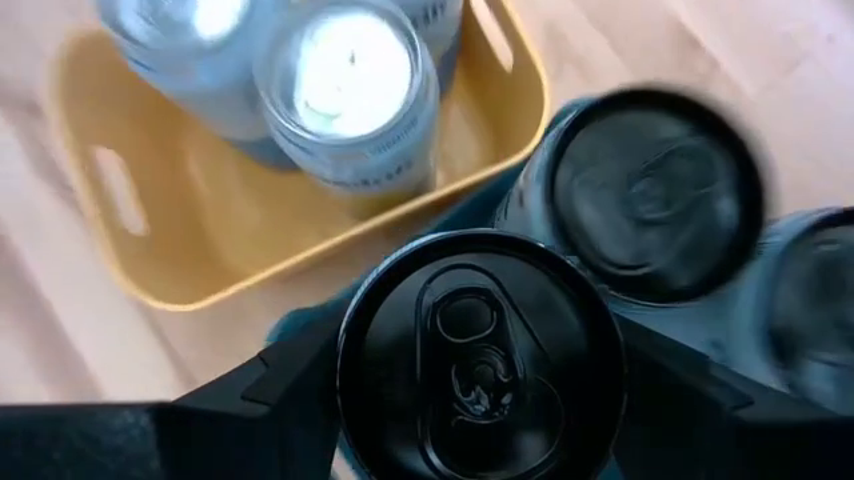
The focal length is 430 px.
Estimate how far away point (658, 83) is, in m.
0.27
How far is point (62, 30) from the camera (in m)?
0.29
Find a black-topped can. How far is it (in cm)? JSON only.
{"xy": [482, 364], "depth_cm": 8.3}
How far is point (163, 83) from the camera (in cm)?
15.6
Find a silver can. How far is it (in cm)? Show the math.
Position in the image: (344, 72)
Edges: (273, 136), (433, 65)
Size in the image = √((433 − 273)² + (136 − 65)²) = 175 px
Actual size ≈ 6.1 cm
Distance from the camera = focal length × actual size / size in the image = 430 × 6.1 / 175 = 15.0 cm
